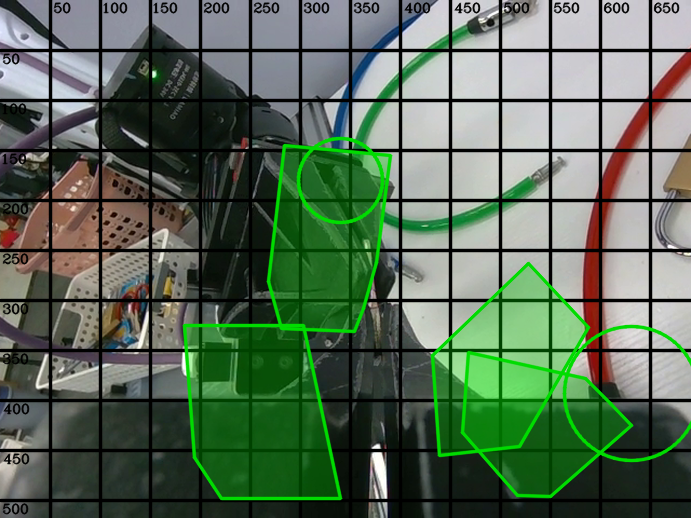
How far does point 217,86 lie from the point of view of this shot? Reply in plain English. I'd say 0.266 m.
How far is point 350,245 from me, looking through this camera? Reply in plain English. Estimated at 0.158 m.
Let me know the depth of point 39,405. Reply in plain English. Close to 2.901 m.
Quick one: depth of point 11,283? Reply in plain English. It's 4.602 m away.
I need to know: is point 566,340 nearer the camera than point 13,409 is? Yes.
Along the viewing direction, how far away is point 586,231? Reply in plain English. 0.389 m from the camera.
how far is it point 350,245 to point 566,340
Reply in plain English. 0.282 m or so.
